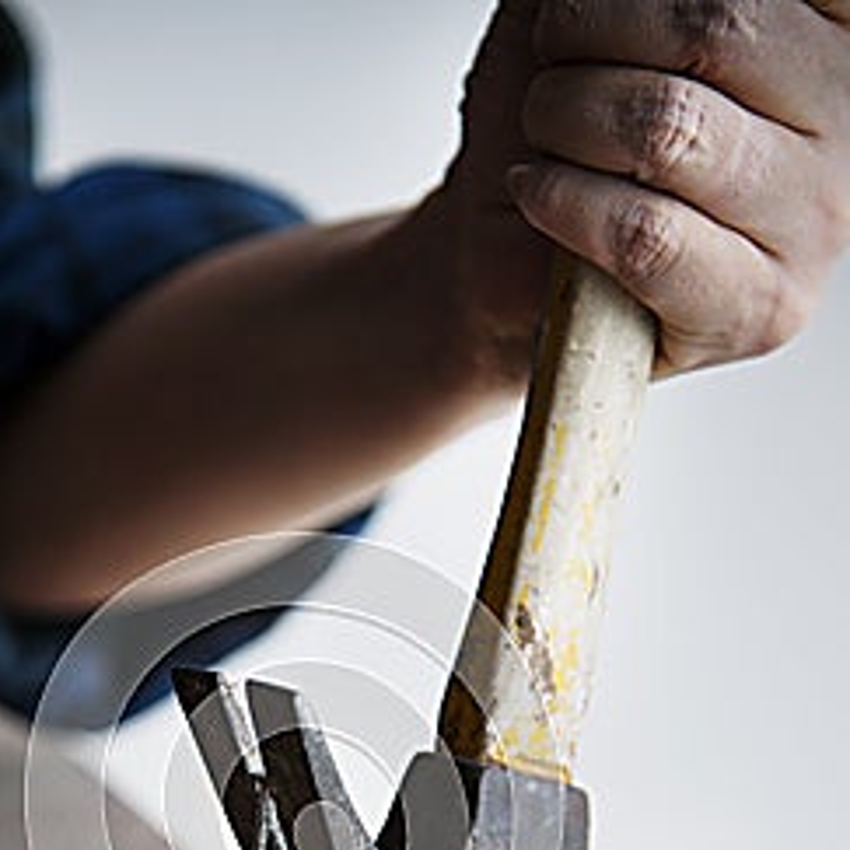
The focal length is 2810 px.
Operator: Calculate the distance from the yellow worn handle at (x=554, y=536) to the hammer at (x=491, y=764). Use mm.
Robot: ~54 mm.
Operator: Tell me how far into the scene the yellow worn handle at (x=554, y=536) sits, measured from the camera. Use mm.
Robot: ~635 mm.
